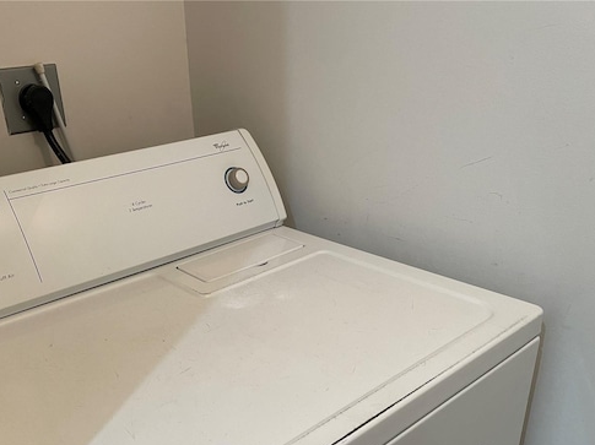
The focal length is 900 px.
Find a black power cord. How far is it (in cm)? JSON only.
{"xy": [42, 114], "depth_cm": 138.8}
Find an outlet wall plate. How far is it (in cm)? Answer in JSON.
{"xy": [16, 86], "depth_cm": 138.6}
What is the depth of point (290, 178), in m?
1.473
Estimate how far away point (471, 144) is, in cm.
120.1
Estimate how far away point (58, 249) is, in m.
1.237
